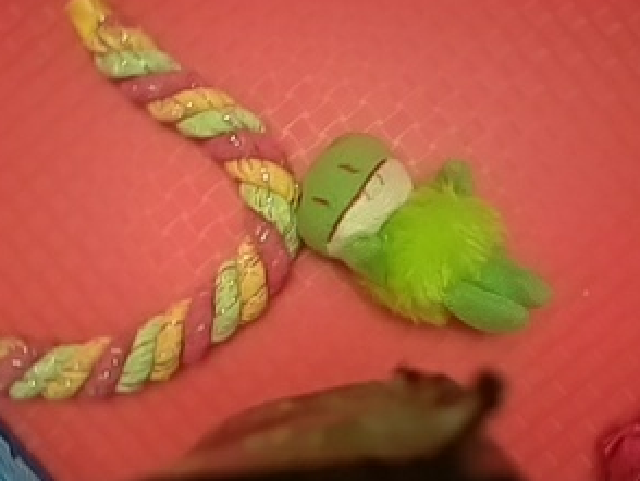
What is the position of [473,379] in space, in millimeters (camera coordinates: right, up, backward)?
(50, -45, -232)

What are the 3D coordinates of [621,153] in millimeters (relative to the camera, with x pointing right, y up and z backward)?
(99, 29, -235)

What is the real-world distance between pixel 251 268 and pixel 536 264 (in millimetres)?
93

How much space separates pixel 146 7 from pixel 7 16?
0.046m

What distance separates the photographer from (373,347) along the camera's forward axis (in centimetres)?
23.2

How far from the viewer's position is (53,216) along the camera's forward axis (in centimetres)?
23.3

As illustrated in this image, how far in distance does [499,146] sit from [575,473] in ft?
0.365

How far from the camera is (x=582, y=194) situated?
0.770ft

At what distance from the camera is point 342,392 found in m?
0.228

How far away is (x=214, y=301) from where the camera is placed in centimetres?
22.0

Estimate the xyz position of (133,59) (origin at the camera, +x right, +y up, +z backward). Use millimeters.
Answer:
(-57, 55, -223)

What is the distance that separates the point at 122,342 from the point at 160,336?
0.041 feet

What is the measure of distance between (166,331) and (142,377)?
1.6 centimetres

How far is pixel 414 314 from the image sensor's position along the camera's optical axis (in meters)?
0.206

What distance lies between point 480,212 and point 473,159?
37mm

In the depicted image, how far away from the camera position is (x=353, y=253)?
0.207 metres

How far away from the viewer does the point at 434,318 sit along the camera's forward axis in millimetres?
205

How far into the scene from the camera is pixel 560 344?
9.15 inches
